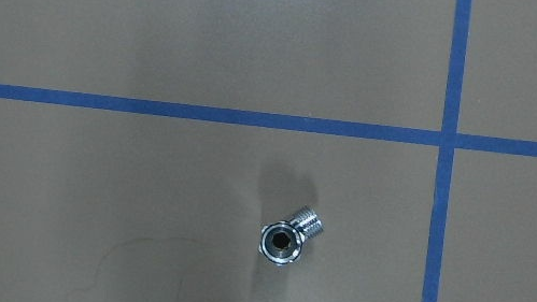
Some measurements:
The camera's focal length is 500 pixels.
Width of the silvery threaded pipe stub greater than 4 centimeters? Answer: No.
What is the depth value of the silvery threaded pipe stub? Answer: It's roughly 30.2 centimeters from the lens.
